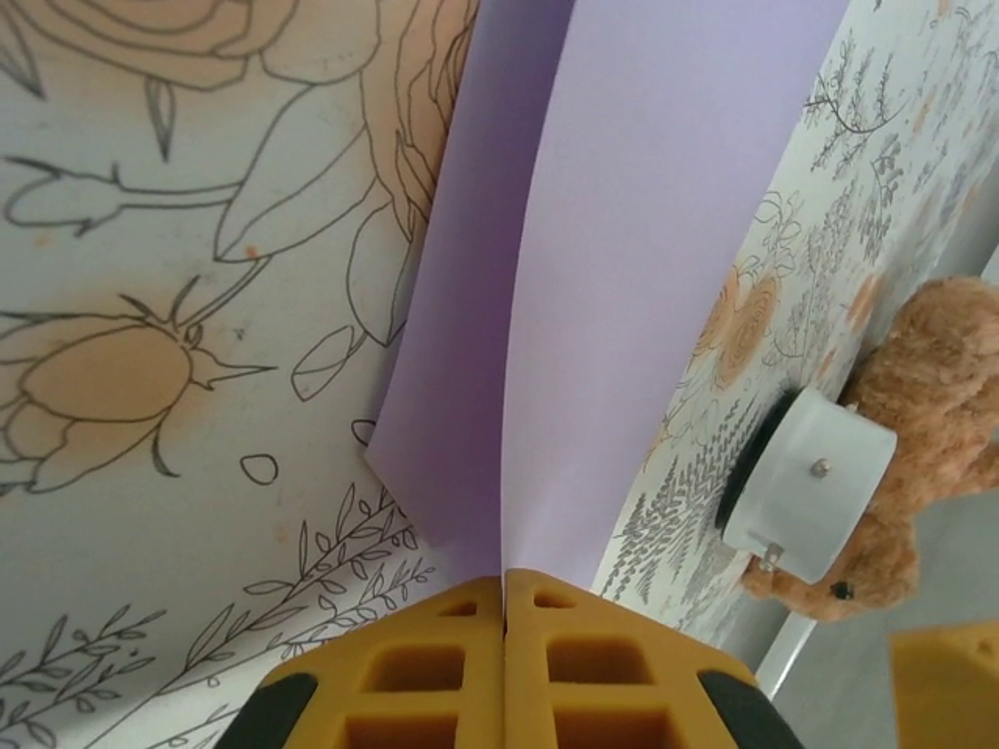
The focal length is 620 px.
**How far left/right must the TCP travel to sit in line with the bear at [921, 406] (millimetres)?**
right: 268 mm

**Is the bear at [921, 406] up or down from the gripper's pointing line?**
down

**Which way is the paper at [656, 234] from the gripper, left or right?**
right

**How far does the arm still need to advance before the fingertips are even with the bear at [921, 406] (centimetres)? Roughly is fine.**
28 cm

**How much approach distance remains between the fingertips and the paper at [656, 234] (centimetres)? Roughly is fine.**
5 cm

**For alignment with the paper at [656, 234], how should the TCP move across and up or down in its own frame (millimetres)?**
right: 29 mm, up: 45 mm

